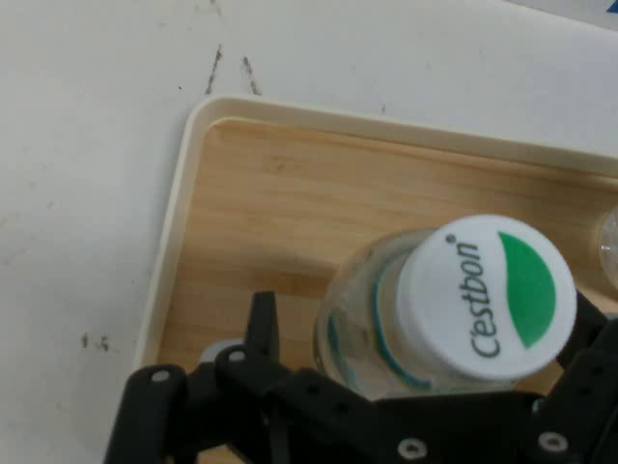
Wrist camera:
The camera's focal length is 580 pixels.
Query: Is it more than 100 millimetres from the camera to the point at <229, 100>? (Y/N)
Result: Y
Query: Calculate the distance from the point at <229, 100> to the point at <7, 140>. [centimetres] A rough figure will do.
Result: approximately 12 centimetres
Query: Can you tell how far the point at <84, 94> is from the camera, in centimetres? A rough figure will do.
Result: approximately 32 centimetres
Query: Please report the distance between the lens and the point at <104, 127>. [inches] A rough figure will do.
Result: approximately 12 inches
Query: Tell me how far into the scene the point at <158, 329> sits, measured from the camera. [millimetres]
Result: approximately 279 millimetres
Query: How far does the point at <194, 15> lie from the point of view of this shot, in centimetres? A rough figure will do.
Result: approximately 33 centimetres
